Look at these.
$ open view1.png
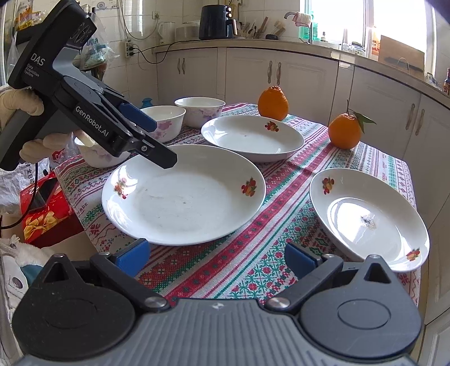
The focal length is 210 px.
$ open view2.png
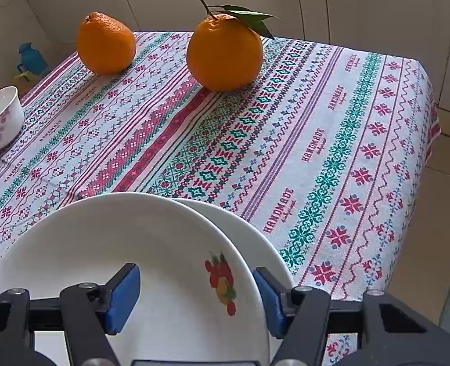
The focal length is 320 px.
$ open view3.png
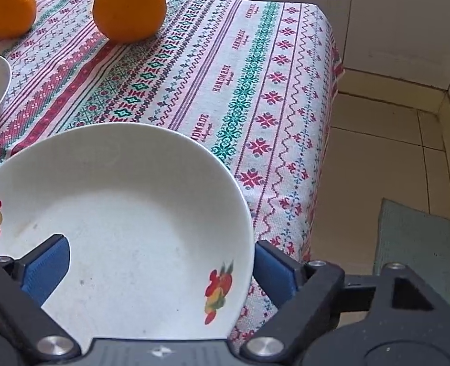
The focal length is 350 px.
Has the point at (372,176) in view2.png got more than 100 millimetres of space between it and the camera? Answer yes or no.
yes
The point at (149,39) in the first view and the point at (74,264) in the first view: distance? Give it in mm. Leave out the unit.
2089
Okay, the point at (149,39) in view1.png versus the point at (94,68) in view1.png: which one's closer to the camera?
point at (94,68) in view1.png
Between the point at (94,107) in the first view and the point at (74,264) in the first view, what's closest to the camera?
point at (74,264) in the first view
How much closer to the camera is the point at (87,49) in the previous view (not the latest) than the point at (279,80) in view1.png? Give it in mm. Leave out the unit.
677
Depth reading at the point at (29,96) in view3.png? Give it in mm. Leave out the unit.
307
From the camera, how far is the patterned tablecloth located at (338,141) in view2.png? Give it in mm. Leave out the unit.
269
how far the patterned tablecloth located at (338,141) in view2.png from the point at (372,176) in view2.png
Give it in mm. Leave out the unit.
46
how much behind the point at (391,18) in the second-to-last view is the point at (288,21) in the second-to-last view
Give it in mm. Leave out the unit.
198
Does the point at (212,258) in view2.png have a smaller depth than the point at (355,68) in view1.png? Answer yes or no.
yes
